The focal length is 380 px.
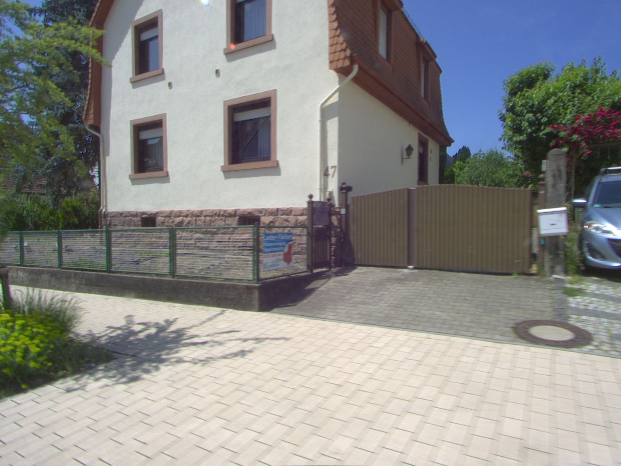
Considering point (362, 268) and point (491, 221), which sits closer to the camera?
point (491, 221)

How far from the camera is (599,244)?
568 centimetres

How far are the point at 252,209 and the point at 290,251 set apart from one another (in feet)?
9.73

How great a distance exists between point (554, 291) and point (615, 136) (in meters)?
9.23

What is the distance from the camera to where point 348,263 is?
8.25m

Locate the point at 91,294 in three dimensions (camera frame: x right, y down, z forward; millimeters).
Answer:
(-4589, 1247, 8099)

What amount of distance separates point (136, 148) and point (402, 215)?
8.76 meters

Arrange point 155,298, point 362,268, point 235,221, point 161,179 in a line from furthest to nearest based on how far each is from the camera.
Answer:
point 161,179
point 235,221
point 362,268
point 155,298

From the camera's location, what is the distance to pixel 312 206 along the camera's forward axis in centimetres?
731

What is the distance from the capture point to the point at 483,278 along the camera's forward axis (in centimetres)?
636

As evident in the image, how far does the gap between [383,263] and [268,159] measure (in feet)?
12.5

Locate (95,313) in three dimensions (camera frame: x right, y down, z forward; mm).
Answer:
(-3538, 1282, 6350)

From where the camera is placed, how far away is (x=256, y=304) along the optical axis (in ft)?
19.4

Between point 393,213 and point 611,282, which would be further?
point 393,213

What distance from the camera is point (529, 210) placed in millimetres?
6242

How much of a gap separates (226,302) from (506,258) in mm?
4792

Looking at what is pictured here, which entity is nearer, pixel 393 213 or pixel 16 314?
pixel 16 314

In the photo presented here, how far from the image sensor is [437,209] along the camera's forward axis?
23.2 ft

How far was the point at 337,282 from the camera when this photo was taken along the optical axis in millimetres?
7005

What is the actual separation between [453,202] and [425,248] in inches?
37.7

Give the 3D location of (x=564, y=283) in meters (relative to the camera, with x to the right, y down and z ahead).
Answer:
(3.88, 0.74, 5.68)

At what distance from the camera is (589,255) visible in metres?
5.78

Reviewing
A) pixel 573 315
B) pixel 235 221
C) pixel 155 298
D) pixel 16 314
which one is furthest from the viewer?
pixel 235 221
